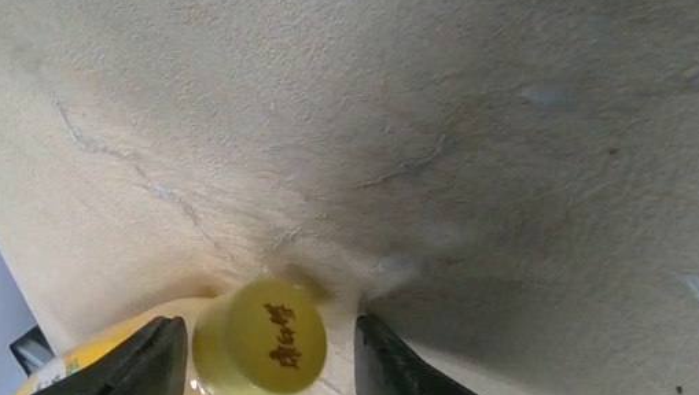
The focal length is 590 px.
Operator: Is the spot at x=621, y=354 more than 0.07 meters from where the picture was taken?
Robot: Yes.
